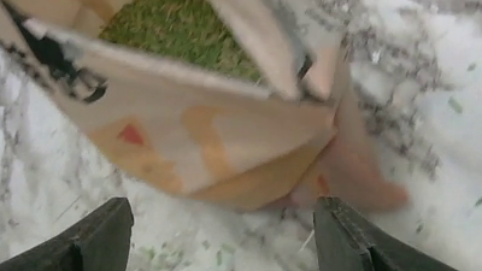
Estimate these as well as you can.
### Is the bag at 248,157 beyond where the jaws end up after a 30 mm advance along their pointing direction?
yes

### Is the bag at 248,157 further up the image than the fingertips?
yes

